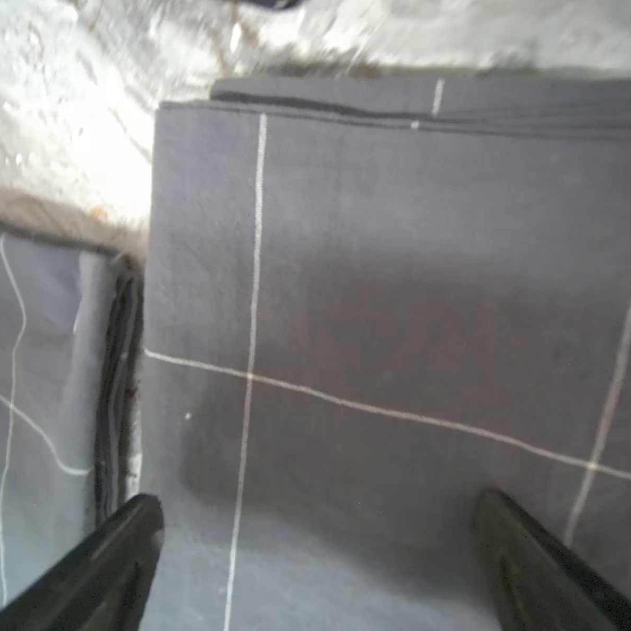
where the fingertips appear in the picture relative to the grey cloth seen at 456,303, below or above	Below.
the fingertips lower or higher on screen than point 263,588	Higher.
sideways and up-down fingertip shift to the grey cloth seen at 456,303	Right by 3.1 cm; up by 5.0 cm.
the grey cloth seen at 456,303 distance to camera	8.8 cm.
